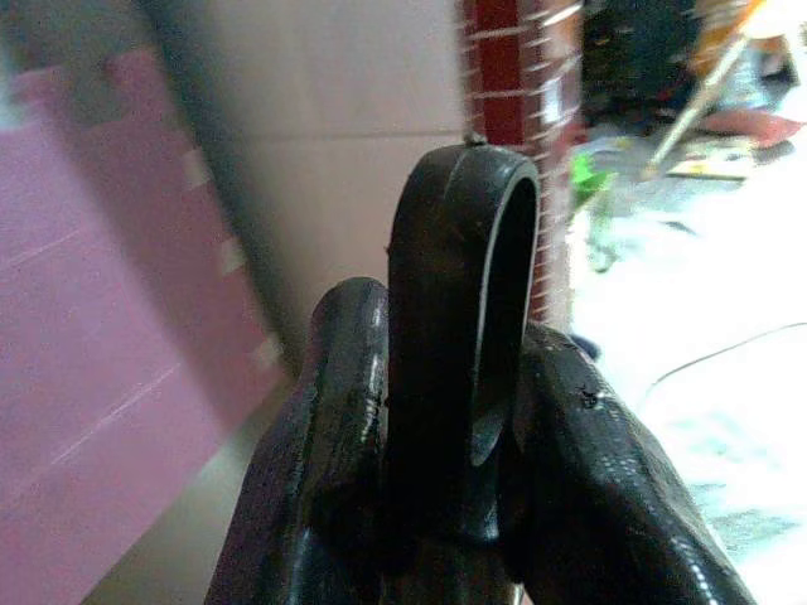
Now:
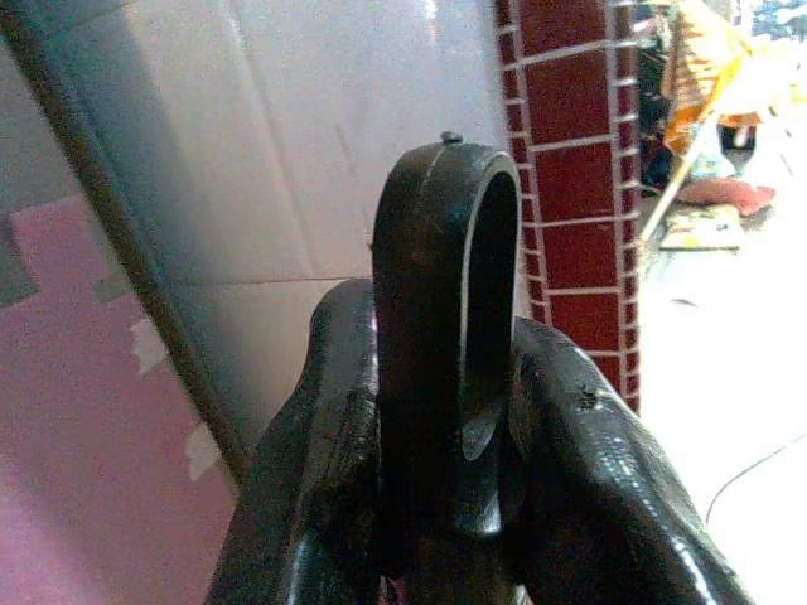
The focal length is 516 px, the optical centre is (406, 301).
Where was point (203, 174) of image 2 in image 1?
[240, 46]
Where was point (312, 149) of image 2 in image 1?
[322, 30]
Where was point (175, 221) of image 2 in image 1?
[217, 84]
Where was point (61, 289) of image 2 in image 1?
[142, 118]
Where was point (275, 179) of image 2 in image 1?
[295, 54]
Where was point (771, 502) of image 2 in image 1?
[701, 389]
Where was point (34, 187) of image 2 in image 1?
[125, 41]
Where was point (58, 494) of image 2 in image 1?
[140, 257]
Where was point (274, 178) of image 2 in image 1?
[294, 52]
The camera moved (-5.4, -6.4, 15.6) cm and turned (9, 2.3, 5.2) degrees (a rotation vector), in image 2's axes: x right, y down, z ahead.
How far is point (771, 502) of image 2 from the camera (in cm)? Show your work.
Match in image 1: (701, 389)
Lens distortion: small
Corrected for the turn = (701, 389) rotated by (-9, -2.3, -5.2) degrees = (694, 445)
Parallax in x = 694 − 771 = -77 px
Pixels from centre = 694 − 406 = 288 px
Depth = (focal length × move right − pixels from centre × move ahead) / parallax = (516 × (-5.4) − 288 × 15.6) / (-77) = (-2786.4 − 4492.8) / (-77) = -7279.2 / (-77) = 94.5 cm
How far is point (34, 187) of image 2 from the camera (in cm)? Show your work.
Match in image 1: (125, 41)
Lens distortion: small
Corrected for the turn = (125, 41) rotated by (-9, -2.3, -5.2) degrees = (97, 157)
Parallax in x = 97 − 34 = 63 px
Pixels from centre = 97 − 406 = -309 px
Depth = (focal length × move right − pixels from centre × move ahead) / parallax = (516 × (-5.4) − (-309) × 15.6) / 63 = (-2786.4 − (-4820.4)) / 63 = 2034 / 63 = 32.3 cm
